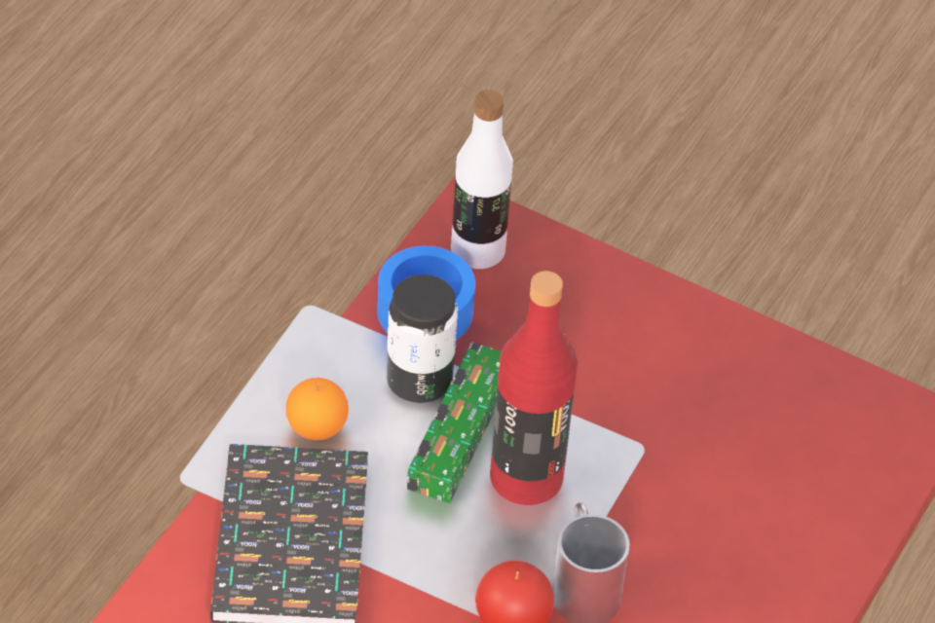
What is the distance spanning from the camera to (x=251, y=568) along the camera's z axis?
9.232ft

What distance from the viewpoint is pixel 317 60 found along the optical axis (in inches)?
180.24

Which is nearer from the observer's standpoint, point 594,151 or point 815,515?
point 815,515

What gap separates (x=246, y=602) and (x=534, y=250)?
1.873 feet

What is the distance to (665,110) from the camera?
4.542 m

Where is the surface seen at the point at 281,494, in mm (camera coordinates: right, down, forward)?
(-187, 185, 2874)

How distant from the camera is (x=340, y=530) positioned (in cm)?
284.9

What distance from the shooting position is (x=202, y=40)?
4596 millimetres

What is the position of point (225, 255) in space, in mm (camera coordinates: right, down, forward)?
(-365, -84, 4297)

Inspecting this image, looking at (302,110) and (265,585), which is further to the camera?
(302,110)

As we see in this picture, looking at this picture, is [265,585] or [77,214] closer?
[265,585]

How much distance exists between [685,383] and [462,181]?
0.319 meters

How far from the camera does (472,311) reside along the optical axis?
3.053 m

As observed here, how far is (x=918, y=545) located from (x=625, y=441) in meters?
1.159

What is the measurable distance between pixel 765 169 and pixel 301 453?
1722 mm

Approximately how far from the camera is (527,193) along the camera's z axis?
4411 mm

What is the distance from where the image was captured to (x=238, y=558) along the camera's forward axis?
2.821m
